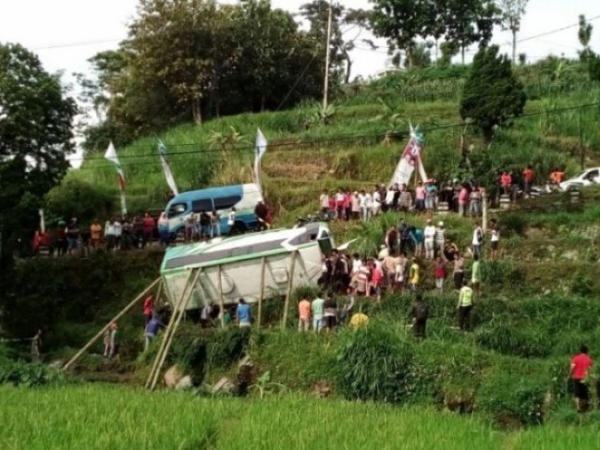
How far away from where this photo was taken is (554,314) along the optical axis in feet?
64.8

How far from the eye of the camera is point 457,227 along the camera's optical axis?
24524 millimetres

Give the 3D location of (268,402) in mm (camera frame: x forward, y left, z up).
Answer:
(15494, 555, -3132)

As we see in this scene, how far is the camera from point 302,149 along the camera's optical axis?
3575 cm

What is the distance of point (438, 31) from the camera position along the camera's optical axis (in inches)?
1905

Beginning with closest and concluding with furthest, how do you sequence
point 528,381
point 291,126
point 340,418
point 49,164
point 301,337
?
point 340,418
point 528,381
point 301,337
point 49,164
point 291,126

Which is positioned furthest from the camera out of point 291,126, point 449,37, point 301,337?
point 449,37

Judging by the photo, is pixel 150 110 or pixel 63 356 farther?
pixel 150 110

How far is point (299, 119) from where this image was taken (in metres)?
40.2

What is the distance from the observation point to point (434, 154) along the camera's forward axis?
32.1 metres

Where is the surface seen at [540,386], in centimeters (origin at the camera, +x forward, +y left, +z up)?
(1671, -456, -307)

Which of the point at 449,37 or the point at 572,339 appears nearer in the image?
the point at 572,339

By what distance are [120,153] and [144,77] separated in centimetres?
387

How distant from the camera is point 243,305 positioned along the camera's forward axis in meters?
21.6

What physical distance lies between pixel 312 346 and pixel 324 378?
2.57ft

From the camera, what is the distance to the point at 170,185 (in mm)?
30495

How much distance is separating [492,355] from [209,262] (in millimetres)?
7904

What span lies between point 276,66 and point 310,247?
77.9ft

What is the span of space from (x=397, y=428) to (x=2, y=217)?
16769 millimetres

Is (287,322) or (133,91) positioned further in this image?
(133,91)

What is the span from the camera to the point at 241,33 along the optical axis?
4341cm

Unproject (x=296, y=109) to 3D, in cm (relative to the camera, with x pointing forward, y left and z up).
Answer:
(4156, 18, 547)

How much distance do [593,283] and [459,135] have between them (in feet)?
45.2
